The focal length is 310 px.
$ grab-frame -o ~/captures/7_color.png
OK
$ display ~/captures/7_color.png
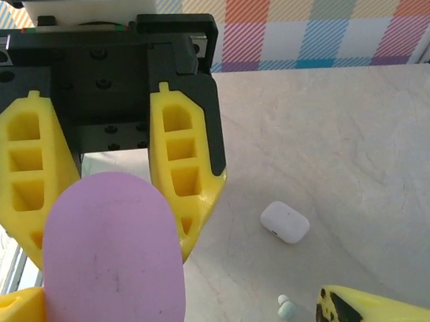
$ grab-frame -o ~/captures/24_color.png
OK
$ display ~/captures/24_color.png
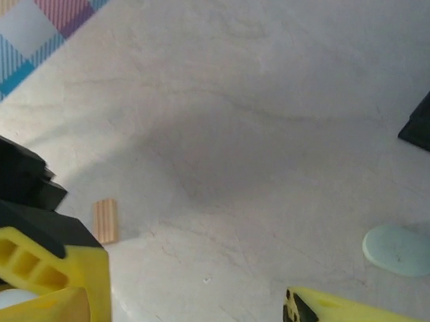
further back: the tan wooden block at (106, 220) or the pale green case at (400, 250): tan wooden block
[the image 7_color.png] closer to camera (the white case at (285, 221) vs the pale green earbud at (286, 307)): pale green earbud
